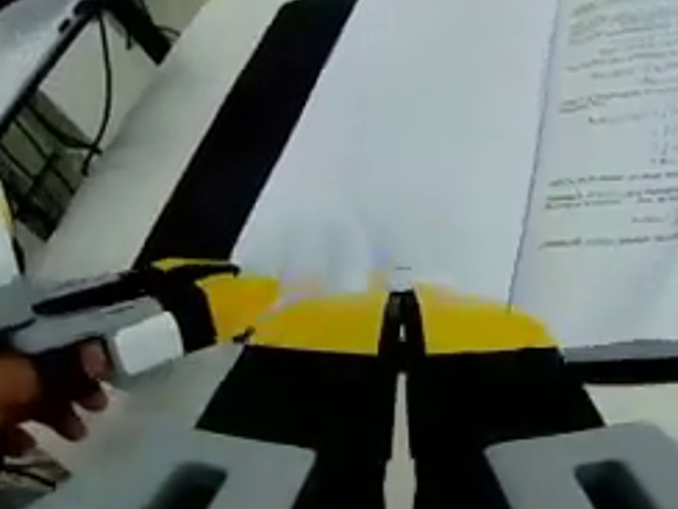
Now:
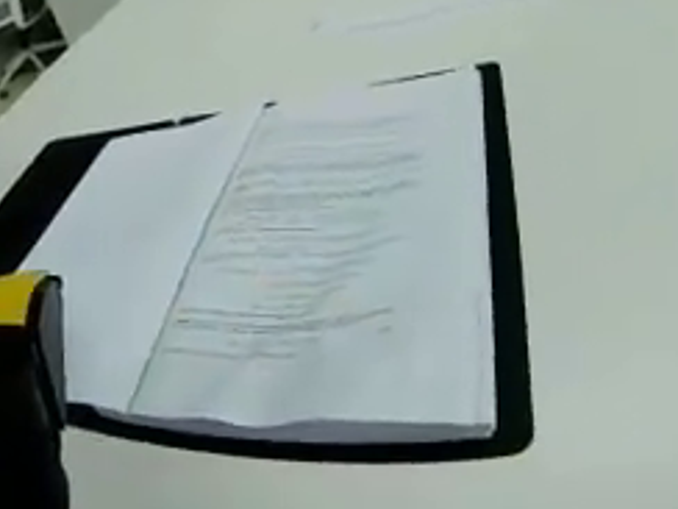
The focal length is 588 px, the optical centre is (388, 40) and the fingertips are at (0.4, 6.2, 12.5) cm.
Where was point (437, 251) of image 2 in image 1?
out of view
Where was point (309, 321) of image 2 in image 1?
out of view
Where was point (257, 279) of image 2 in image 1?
[652, 125]
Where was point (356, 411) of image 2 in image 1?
out of view
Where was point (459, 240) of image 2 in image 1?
out of view
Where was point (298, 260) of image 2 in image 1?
out of view
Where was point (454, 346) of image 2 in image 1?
out of view
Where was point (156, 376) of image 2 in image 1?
[540, 287]
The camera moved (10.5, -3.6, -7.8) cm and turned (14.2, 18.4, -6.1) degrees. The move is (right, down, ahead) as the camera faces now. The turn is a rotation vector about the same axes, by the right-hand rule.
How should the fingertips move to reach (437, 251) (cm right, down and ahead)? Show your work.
Same point in image 1: out of view, so can't triangulate
Depth by eye ~ 29.6 cm
Right of the camera ~ 2.6 cm
Down from the camera ~ 11.1 cm
Offset = (right, down, depth) - fingertips = (2.6, 11.1, 29.6) - (0.4, 6.2, 12.5) = (2.2, 4.9, 17.1) cm
Is that point where the fingertips would close? no
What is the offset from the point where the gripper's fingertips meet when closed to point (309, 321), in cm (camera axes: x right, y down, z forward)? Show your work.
Same point in image 1: out of view, so can't triangulate
Depth by eye ~ 27.4 cm
Right of the camera ~ -4.0 cm
Down from the camera ~ 14.3 cm
Offset = (right, down, depth) - fingertips = (-4.0, 14.3, 27.4) - (0.4, 6.2, 12.5) = (-4.4, 8.1, 14.9) cm
Is that point where the fingertips would close? no
